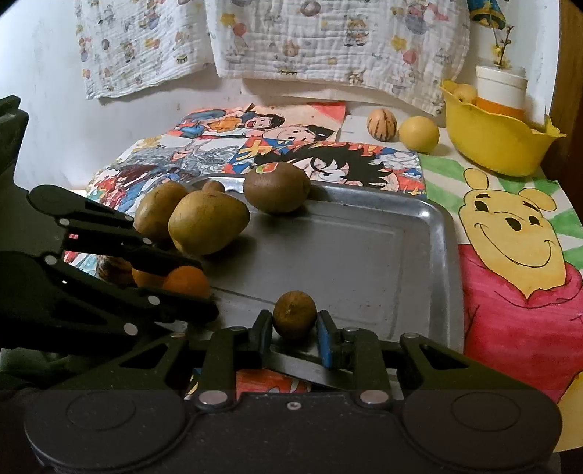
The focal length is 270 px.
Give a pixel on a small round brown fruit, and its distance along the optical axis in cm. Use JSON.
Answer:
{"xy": [294, 319], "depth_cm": 13.9}

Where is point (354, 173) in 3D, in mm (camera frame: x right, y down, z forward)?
(78, -79, 330)

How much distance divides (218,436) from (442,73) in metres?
0.53

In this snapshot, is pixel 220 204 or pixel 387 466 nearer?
pixel 387 466

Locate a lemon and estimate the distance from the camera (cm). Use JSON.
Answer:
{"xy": [418, 133], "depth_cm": 34.5}

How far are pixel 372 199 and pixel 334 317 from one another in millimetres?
138

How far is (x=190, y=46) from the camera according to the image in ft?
1.46

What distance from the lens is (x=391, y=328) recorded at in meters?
0.17

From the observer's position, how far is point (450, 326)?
0.464 ft

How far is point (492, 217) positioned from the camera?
0.25 meters

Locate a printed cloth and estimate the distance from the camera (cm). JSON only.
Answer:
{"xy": [291, 39], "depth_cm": 40.4}

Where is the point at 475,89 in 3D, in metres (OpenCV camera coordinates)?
(0.291, -0.242, 0.320)

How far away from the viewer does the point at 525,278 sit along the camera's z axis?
0.617 feet

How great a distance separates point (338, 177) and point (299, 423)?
0.30 metres

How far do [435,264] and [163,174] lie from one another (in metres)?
0.37

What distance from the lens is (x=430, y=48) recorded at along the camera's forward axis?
335 millimetres

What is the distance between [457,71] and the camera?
349 millimetres

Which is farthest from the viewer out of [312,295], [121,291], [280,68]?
[280,68]

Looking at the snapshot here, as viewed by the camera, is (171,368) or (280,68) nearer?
(171,368)

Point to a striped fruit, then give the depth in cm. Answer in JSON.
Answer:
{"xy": [381, 124], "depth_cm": 38.1}

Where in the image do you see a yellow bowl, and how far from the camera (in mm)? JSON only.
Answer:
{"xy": [497, 145], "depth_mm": 275}

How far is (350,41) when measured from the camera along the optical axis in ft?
1.26
